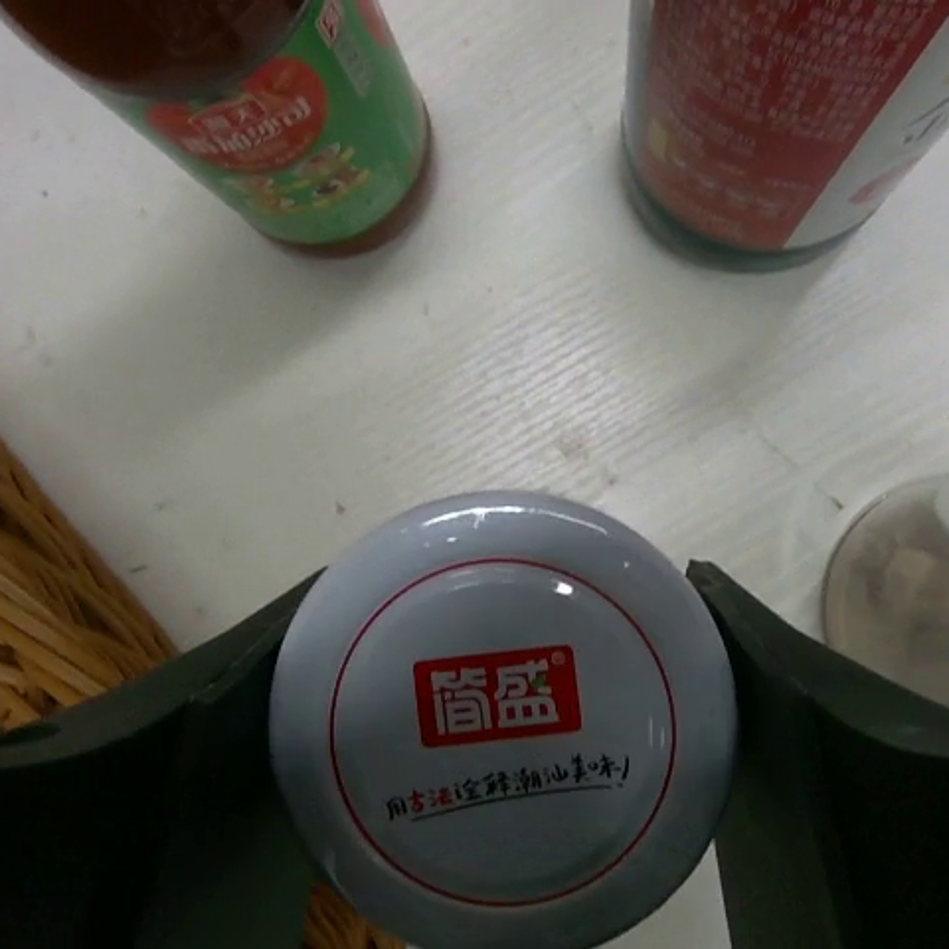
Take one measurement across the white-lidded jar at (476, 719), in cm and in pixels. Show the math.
Physical size: about 5.6 cm
Endpoints: (269, 719), (736, 719)
Apparent size = 736 - 269 = 467 px
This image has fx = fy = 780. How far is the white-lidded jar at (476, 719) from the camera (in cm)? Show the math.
Distance = focal length * physical size / apparent size = 780 * 5.6 / 467 = 9.4 cm
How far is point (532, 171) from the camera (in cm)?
19.7
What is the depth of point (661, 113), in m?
0.143
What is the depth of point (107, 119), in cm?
20.4
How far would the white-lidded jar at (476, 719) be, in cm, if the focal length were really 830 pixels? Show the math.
Distance = focal length * physical size / apparent size = 830 * 5.6 / 467 = 10.0 cm
